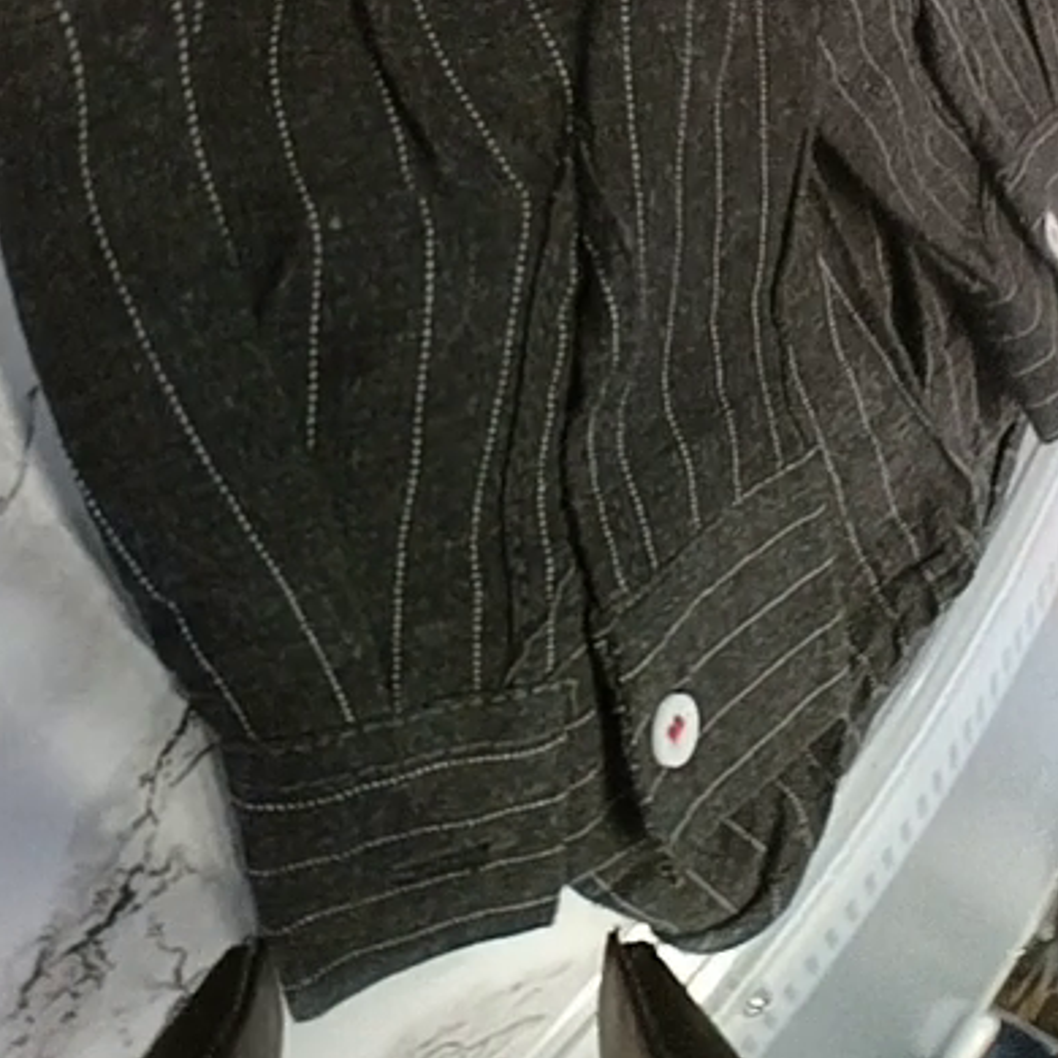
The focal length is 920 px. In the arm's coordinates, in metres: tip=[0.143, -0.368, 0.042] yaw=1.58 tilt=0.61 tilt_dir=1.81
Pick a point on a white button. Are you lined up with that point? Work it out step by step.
White button: at (676, 717)
Where the gripper would land if lowered straight down: (347, 890)
Gap right in the image ≈ 0.055 m
Gap up in the image ≈ 0.008 m
Image right, in the arm's axes = (cos(yaw), sin(yaw)) = (cos(1.58), sin(1.58)) = (-0.009, 1.000)
Image up, in the arm's axes = (-sin(yaw), cos(yaw)) = (-1.000, -0.009)
Move = gap right · image right + gap up · image up = 0.055 · (-0.009, 1.000) + 0.008 · (-1.000, -0.009) = (-0.008, 0.055) m
Target = tip + move = (0.143, -0.368) + (-0.008, 0.055) = (0.135, -0.313) m
Length of the move = √((-0.008)² + 0.055²) = 0.056 m
Lined up (within 0.02 m)? 0.056 ≥ 0.02, so no
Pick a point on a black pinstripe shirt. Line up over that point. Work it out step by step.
Black pinstripe shirt: at (557, 256)
Where the gripper would land if lowered straight down: (347, 890)
Gap right in the image ≈ 0.033 m
Gap up in the image ≈ 0.076 m
Image right, in the arm's axes = (cos(yaw), sin(yaw)) = (cos(1.58), sin(1.58)) = (-0.009, 1.000)
Image up, in the arm's axes = (-sin(yaw), cos(yaw)) = (-1.000, -0.009)
Move = gap right · image right + gap up · image up = 0.033 · (-0.009, 1.000) + 0.076 · (-1.000, -0.009) = (-0.076, 0.032) m
Target = tip + move = (0.143, -0.368) + (-0.076, 0.032) = (0.067, -0.336) m
Length of the move = √((-0.076)² + 0.032²) = 0.082 m
Already lined up (within 0.02 m)? 0.082 ≥ 0.02, so no
